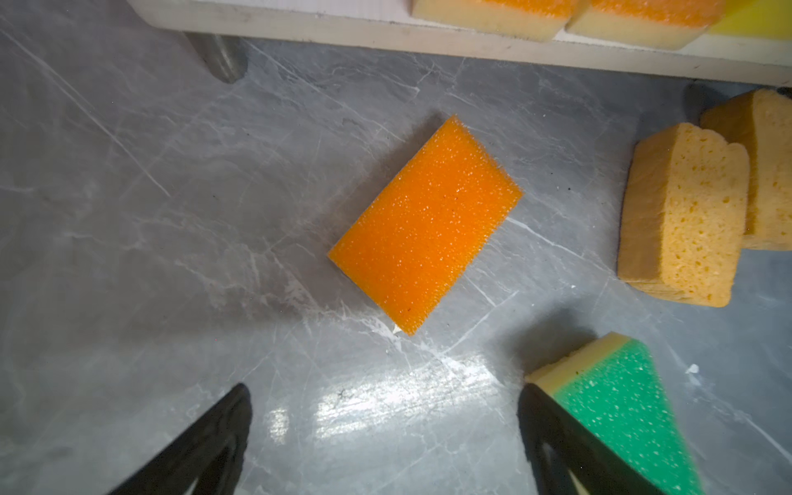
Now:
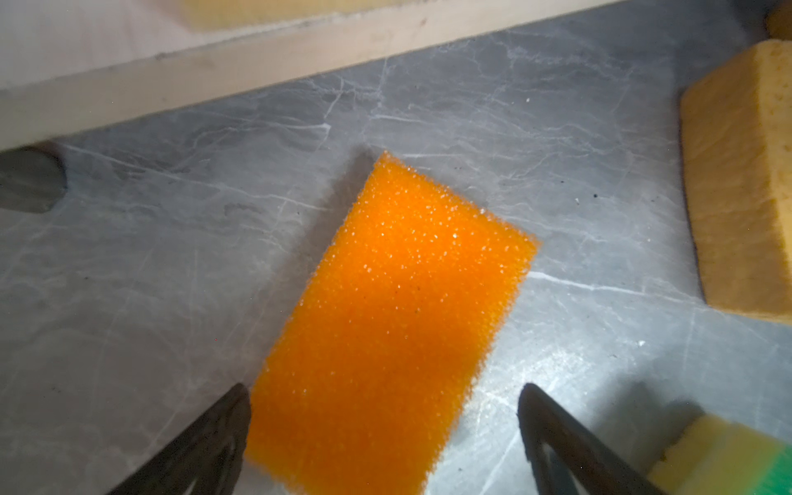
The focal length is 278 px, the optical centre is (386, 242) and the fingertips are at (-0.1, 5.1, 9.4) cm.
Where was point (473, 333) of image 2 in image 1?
[480, 234]
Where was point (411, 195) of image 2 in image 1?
[463, 145]
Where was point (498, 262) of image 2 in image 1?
[501, 197]
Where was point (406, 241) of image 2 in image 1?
[454, 170]
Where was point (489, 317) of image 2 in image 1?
[489, 224]
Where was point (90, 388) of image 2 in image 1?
[236, 203]
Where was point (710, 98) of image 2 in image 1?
[650, 149]
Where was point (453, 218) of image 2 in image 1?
[483, 165]
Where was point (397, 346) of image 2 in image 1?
[436, 225]
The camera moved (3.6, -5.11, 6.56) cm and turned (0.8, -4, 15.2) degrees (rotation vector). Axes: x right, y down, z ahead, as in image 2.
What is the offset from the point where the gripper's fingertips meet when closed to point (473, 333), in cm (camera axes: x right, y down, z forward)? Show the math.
Same point in image 1: (480, 234)
Lens distortion: small
Without the rotation = (480, 234) rotated by (-0.8, 4, -15.2) degrees = (497, 210)
Shift in y = 210 - 333 = -123 px
Pixels from centre = 210 - 242 = -32 px
Depth = (focal length × move down - pixels from centre × move ahead) / shift = (278 × (-5.11) - (-32) × 6.56) / (-123) = (-1420.58 - (-209.92)) / (-123) = -1210.66 / (-123) = 9.8 cm
Right of the camera ≈ 3.1 cm
Down from the camera ≈ 3.0 cm
From the fingertips = (right, down, depth) - fingertips = (3.1, 3.0, 9.8) - (-0.1, 5.1, 9.4) = (3.2, -2.1, 0.4) cm
Would closing now pinch that exact spot? maybe
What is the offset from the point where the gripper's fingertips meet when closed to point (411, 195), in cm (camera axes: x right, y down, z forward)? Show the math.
Same point in image 1: (463, 145)
Lens distortion: small, but non-square pixels can throw off triangulation
Depth by eye ≈ 10.7 cm
Right of the camera = (x - centre x) × depth / focal length = (411 - 386) × 10.7 / 278 = 1.0 cm
Down from the camera = (y - centre y) × depth / focal length = (195 - 242) × 10.7 / 278 = -1.8 cm
From the fingertips = (right, down, depth) - fingertips = (1.0, -1.8, 10.7) - (-0.1, 5.1, 9.4) = (1.1, -6.9, 1.3) cm
Would closing now pinch that exact spot? no
